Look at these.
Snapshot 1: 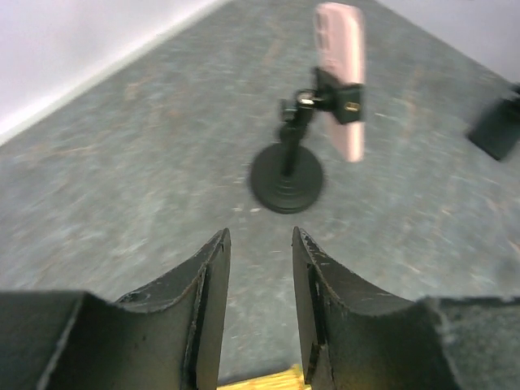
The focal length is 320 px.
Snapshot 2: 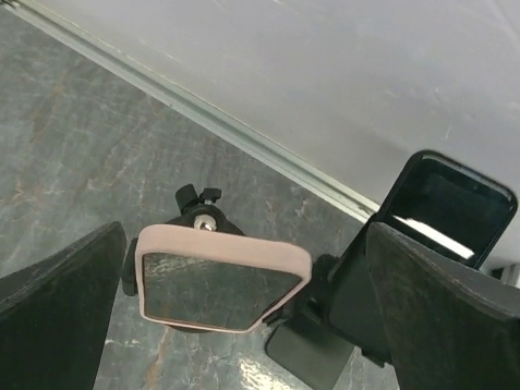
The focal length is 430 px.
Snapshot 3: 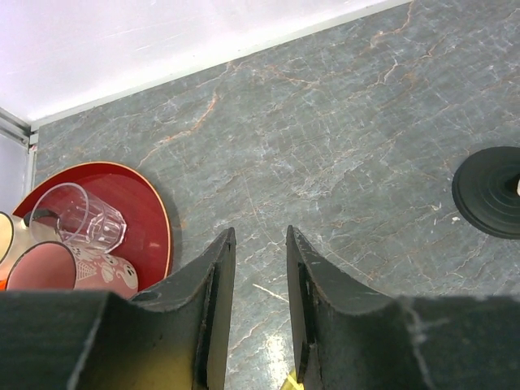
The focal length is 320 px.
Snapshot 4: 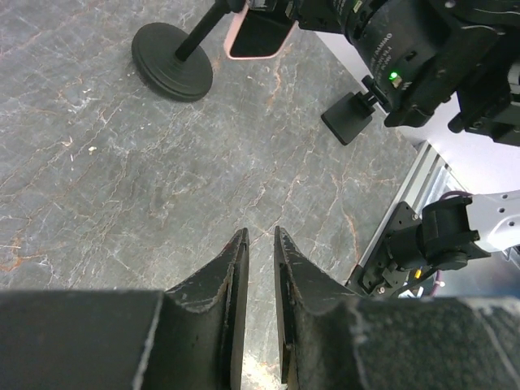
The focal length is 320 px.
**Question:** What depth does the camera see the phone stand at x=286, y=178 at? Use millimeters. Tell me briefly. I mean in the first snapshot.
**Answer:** Roughly 453 millimeters from the viewpoint.

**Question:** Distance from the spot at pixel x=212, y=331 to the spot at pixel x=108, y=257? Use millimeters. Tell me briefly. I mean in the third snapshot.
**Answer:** Around 353 millimeters.

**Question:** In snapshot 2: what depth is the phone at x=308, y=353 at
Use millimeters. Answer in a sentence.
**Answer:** I'd estimate 396 millimeters.

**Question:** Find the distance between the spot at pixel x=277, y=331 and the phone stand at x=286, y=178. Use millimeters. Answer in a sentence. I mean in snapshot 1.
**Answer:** They're about 203 millimeters apart.

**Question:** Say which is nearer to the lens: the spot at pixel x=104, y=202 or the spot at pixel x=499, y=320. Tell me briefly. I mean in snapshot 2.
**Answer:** Closer: the spot at pixel x=499, y=320

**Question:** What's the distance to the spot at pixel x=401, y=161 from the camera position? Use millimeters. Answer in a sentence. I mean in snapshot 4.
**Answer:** That's 630 millimeters.

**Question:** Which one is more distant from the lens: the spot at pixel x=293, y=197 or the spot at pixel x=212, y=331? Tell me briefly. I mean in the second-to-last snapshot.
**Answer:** Probably the spot at pixel x=293, y=197.

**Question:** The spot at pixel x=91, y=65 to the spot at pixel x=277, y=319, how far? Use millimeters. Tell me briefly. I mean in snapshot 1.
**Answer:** About 510 millimeters.

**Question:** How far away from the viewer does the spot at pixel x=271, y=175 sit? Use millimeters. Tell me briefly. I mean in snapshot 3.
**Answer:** About 446 millimeters from the camera.

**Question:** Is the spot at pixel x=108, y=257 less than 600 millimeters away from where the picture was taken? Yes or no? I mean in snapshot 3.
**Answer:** Yes

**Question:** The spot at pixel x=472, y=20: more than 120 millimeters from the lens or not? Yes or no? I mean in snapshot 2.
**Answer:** Yes

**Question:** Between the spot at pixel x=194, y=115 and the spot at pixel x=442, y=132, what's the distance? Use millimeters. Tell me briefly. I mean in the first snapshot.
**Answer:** roughly 405 millimeters

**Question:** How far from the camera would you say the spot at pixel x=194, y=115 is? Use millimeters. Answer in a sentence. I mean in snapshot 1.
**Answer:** It's roughly 514 millimeters from the lens.

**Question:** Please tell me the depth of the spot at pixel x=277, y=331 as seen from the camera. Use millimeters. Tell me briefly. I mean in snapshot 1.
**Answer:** Estimated at 390 millimeters.

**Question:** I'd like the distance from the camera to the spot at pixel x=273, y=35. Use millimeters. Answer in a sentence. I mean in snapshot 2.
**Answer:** I'd say 376 millimeters.

